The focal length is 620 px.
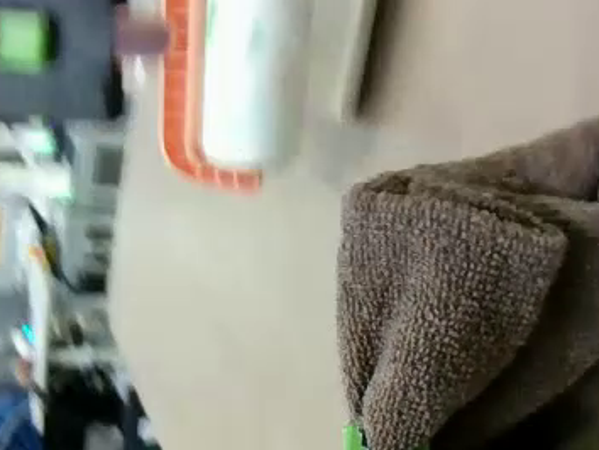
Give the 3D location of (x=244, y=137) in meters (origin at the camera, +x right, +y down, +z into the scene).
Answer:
(-0.020, -0.032, 0.225)

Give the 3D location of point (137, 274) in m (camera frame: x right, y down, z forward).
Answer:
(-0.170, 0.051, 0.632)

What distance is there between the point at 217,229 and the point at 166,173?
0.144 meters

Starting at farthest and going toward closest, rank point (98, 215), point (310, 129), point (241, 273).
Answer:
point (98, 215) > point (241, 273) > point (310, 129)

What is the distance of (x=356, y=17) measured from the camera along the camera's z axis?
27.6 cm

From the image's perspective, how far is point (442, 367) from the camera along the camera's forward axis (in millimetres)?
114

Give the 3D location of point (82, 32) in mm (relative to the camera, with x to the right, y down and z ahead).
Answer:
(-86, -79, 231)

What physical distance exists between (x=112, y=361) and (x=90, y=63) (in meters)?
2.109

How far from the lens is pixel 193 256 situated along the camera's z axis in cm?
48.1

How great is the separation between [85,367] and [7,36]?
6.854ft

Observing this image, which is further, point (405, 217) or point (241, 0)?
point (241, 0)

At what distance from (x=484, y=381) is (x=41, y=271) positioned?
85.52 inches

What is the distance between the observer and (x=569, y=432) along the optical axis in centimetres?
17.8

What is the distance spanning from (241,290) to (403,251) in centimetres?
28.7

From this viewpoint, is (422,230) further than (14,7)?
No

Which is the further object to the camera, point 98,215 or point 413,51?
point 98,215

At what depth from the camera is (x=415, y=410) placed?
0.113 metres

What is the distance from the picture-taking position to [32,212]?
2.312 metres

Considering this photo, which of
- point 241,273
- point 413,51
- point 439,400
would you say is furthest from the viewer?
point 241,273

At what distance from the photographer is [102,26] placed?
0.754ft

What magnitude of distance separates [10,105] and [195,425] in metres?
0.306

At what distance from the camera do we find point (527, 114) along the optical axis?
20.5 centimetres

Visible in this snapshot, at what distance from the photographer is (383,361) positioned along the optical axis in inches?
4.71
